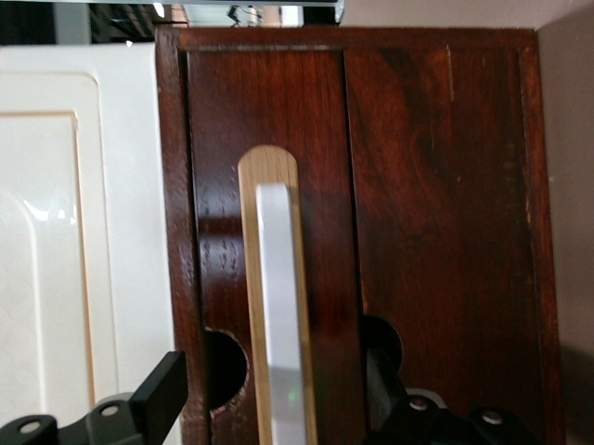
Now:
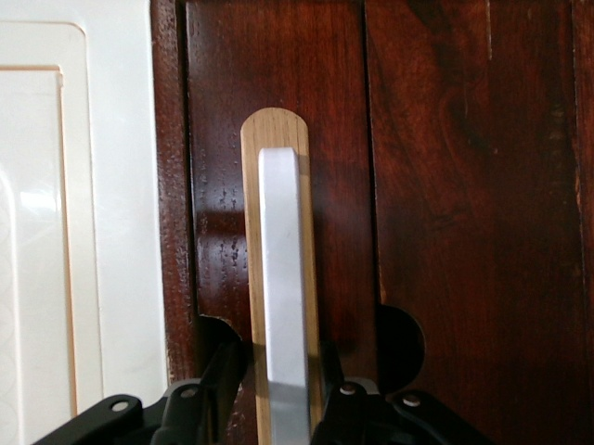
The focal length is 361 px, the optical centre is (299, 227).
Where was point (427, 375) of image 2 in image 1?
[405, 374]
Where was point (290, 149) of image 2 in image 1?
[282, 184]
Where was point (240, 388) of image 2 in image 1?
[243, 393]
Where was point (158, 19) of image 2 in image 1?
[162, 68]
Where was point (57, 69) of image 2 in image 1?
[72, 114]
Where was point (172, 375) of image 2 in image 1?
hidden
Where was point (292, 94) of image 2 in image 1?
[283, 133]
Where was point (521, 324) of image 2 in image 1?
[483, 327]
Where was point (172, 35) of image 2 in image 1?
[175, 82]
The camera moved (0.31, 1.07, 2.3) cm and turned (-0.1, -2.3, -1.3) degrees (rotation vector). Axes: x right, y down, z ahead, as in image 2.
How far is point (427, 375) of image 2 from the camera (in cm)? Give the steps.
In image 1: (405, 374)
Lens distortion: small
Corrected for the turn = (405, 374) rotated by (0.1, 2.3, 1.3) degrees = (417, 378)
Shift in x = 417 - 427 = -10 px
Pixels from centre = 417 - 299 = 118 px
Depth = (focal length * move right - pixels from centre * move ahead) / shift = (361 * 0.31 - 118 * 2.3) / (-10) = (111.91 - 271.4) / (-10) = -159.49 / (-10) = 15.9 cm
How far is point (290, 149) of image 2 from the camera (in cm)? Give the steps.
In image 1: (282, 184)
Lens distortion: small
Corrected for the turn = (282, 184) rotated by (0.1, 2.3, 1.3) degrees = (297, 183)
Shift in y = 183 - 149 = 34 px
Pixels from centre = 183 - 227 = -44 px
Depth = (focal length * move down - pixels from centre * move ahead) / shift = (361 * 1.07 - (-44) * 2.3) / 34 = (386.27 - (-101.2)) / 34 = 487.47 / 34 = 14.3 cm
